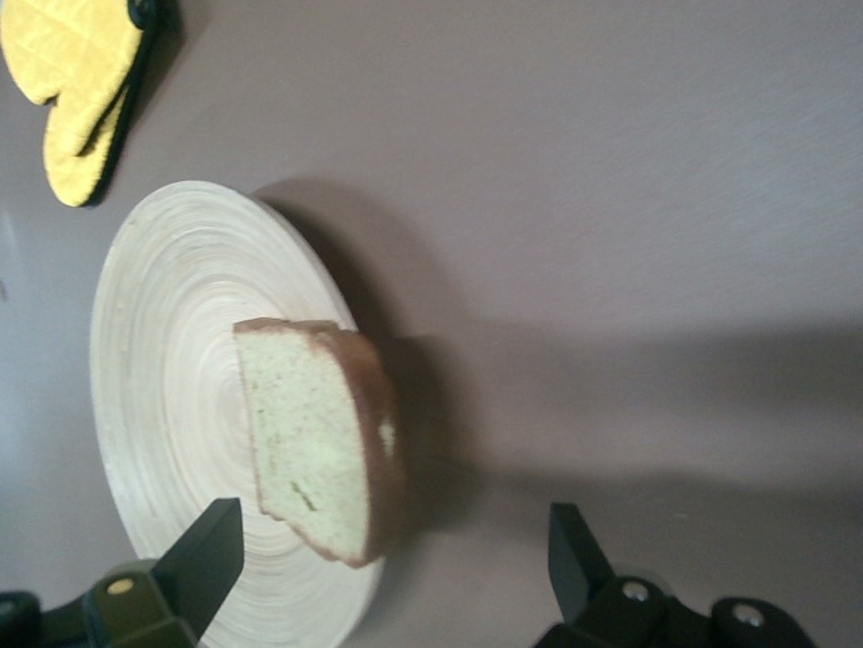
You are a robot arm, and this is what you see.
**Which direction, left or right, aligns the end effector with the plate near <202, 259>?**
Left

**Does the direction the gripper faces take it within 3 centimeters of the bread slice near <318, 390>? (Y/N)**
N

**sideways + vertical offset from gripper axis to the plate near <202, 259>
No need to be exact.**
Left by 14 centimeters, then up by 8 centimeters

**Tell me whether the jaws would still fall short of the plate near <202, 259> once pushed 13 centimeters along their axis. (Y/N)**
Y

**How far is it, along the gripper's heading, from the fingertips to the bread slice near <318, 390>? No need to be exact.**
Around 6 centimeters

